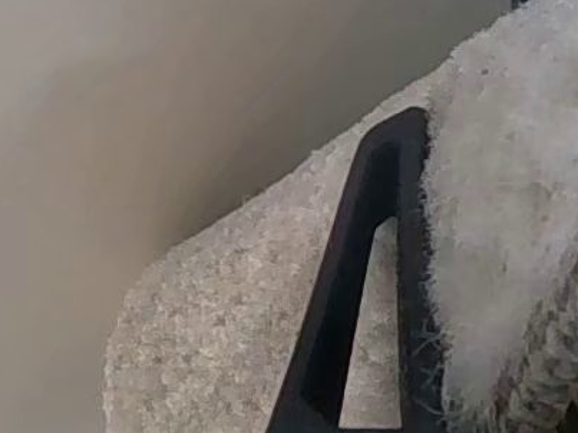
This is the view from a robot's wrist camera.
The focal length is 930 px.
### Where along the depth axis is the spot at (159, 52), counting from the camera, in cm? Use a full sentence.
Looking through the camera, the spot at (159, 52) is about 22.8 centimetres away.

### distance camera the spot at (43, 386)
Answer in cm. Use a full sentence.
The camera depth at the spot at (43, 386) is 27.8 centimetres.

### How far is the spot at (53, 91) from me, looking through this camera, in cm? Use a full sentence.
The spot at (53, 91) is at a depth of 22.2 centimetres.

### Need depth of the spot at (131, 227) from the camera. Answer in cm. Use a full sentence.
In this image, the depth of the spot at (131, 227) is roughly 25.7 centimetres.

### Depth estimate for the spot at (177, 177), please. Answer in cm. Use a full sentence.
The spot at (177, 177) lies at roughly 25.3 centimetres from the camera.

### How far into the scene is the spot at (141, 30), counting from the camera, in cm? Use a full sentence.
The camera depth at the spot at (141, 30) is 22.2 centimetres.

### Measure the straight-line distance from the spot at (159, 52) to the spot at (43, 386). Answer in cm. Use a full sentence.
Measured point to point, the spot at (159, 52) and the spot at (43, 386) are 10.9 centimetres apart.

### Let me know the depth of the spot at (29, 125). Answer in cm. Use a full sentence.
The camera is separated from the spot at (29, 125) by 22.4 centimetres.

